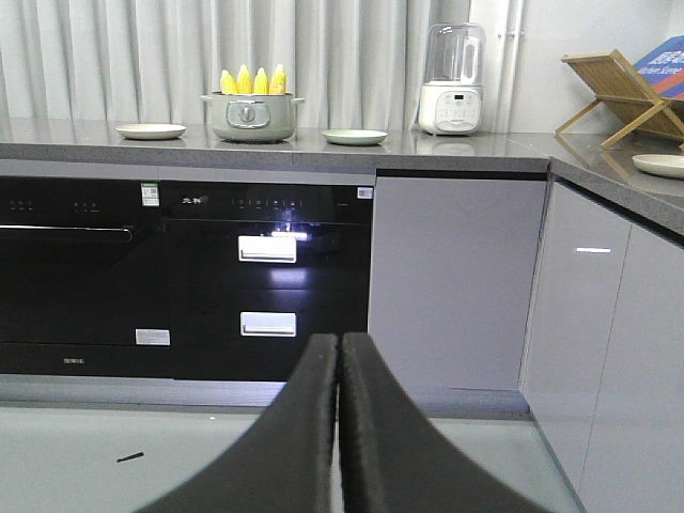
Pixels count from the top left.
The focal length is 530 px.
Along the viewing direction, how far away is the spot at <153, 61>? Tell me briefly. It's about 1.9 metres away.
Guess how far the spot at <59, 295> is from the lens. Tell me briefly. Close to 1.5 metres.
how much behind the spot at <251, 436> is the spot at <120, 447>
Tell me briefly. Depth difference is 1.4 metres.
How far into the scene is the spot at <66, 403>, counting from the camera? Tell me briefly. Its depth is about 1.6 metres.
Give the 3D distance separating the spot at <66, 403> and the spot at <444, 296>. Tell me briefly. The distance is about 1.2 metres.
